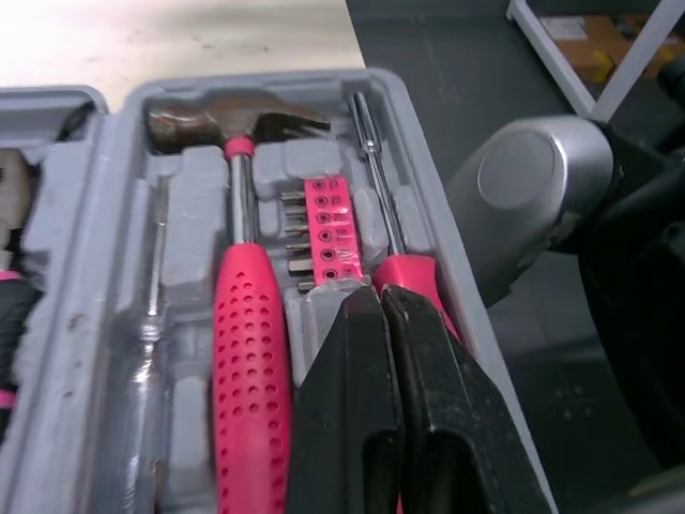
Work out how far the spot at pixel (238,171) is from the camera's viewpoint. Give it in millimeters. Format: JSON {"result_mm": 161}
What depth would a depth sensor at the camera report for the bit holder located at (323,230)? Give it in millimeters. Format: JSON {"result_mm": 146}
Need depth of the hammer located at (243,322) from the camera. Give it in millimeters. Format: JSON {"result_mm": 124}
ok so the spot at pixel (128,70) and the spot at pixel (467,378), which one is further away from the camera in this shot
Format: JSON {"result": "spot at pixel (128,70)"}
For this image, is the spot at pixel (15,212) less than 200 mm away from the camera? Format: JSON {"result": true}
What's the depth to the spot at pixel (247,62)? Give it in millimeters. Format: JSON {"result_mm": 230}
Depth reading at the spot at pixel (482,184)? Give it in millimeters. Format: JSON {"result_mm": 289}
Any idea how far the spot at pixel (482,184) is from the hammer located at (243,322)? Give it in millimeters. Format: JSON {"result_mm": 217}
